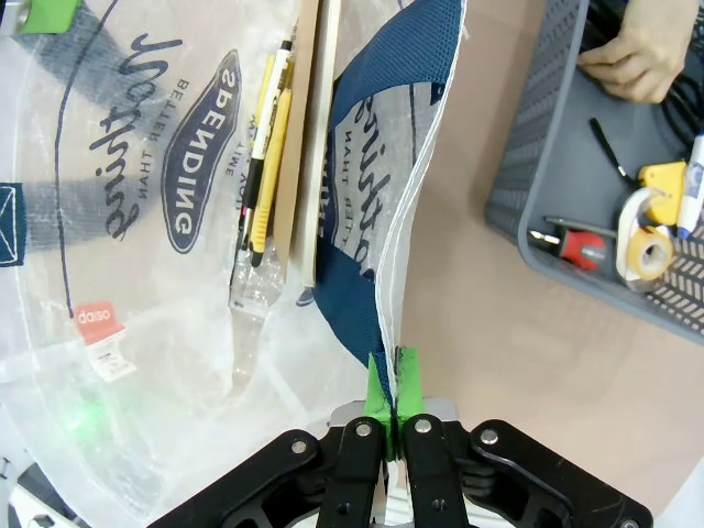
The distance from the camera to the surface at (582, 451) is 41.9 cm.
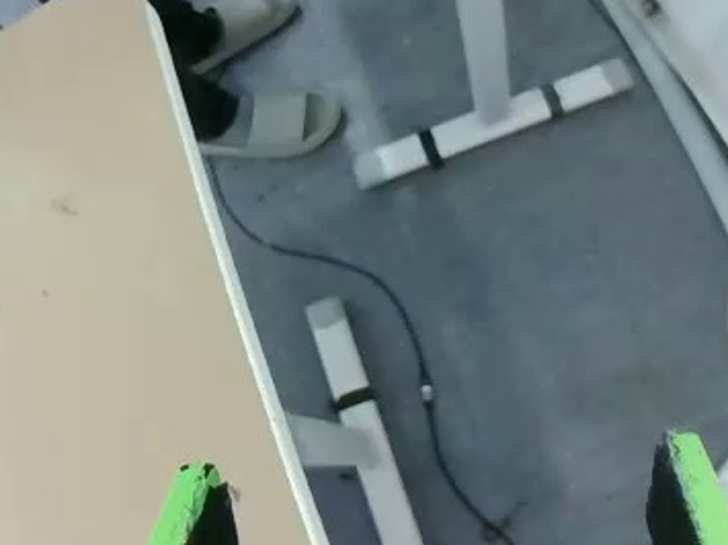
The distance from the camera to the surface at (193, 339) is 34.7 cm.
